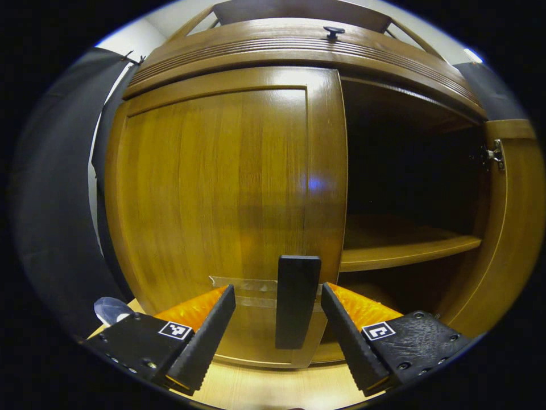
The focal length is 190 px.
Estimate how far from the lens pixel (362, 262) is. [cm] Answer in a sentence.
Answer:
Along the camera's viewing axis, pixel (362, 262) is 14.8cm out.
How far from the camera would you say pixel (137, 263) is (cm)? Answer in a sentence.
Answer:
Seen from the camera, pixel (137, 263) lies at a depth of 17.3cm.
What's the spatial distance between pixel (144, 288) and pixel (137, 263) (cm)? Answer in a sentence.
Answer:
A string stretched from pixel (144, 288) to pixel (137, 263) would measure 5.0cm.
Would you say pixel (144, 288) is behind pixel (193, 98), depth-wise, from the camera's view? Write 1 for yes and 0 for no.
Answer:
1
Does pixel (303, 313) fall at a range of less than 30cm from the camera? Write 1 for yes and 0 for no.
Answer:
1
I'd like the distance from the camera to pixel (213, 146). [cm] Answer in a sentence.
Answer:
In camera coordinates, pixel (213, 146) has a depth of 13.9cm.
